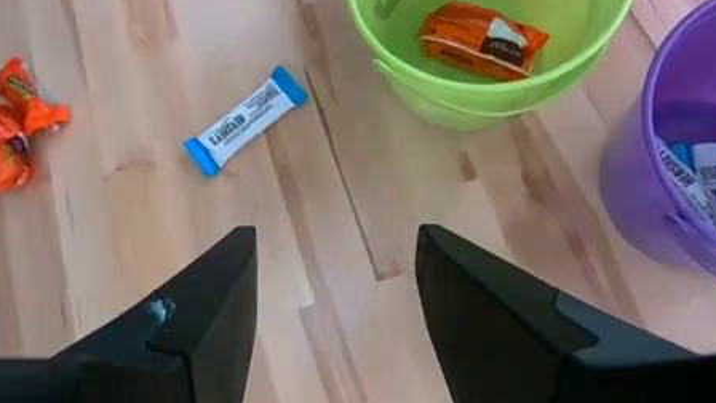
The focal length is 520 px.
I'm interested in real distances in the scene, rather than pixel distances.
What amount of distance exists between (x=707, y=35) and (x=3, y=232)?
1.596 feet

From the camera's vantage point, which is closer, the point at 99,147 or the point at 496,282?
the point at 496,282

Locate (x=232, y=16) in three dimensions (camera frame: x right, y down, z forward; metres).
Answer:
(-0.102, -0.150, 0.407)

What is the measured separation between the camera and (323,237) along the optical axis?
365 millimetres

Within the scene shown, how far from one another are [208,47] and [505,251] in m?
0.270

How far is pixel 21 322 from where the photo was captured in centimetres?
37.3

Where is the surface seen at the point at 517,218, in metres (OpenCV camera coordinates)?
(0.103, 0.010, 0.356)

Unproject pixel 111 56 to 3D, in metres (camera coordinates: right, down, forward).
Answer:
(-0.207, -0.121, 0.411)

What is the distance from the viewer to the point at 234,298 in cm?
7.5

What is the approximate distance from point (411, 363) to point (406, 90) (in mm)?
174

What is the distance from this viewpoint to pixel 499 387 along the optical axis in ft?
0.261

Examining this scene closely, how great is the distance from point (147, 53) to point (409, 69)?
0.835 feet

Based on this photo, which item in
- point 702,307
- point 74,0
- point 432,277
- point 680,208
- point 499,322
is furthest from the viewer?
point 74,0

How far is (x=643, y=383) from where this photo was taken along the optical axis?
0.054 metres

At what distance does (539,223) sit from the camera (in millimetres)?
354

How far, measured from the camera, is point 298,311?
35.7 centimetres

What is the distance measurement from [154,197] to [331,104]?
151 millimetres

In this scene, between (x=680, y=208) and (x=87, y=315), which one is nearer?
(x=680, y=208)

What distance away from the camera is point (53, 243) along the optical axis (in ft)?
1.256

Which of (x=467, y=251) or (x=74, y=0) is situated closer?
(x=467, y=251)

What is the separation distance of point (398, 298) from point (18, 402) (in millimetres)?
328

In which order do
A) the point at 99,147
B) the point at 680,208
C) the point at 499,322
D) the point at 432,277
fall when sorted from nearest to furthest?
the point at 499,322 < the point at 432,277 < the point at 680,208 < the point at 99,147

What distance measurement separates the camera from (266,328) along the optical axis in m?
0.357
